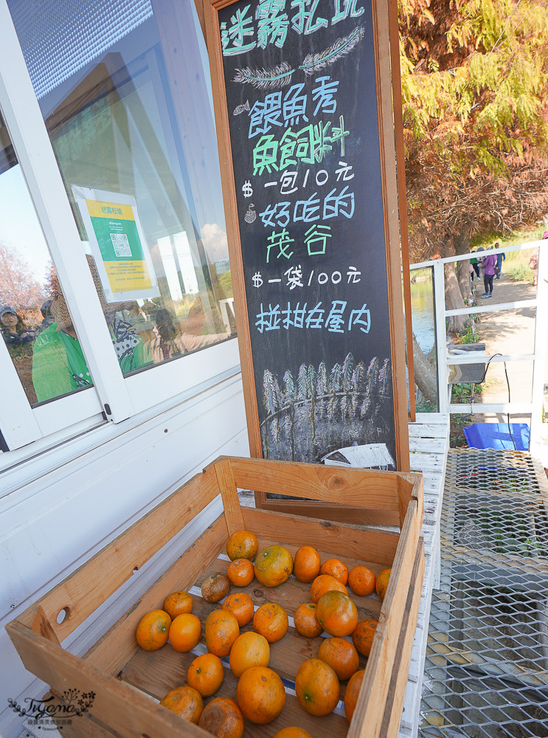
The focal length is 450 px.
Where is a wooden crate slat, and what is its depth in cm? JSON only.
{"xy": [122, 557], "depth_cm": 71.9}
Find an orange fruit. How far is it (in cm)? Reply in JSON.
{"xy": [260, 694], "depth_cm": 58.8}
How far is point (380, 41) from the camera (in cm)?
78.9
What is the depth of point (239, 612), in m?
0.72
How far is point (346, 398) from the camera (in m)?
0.95
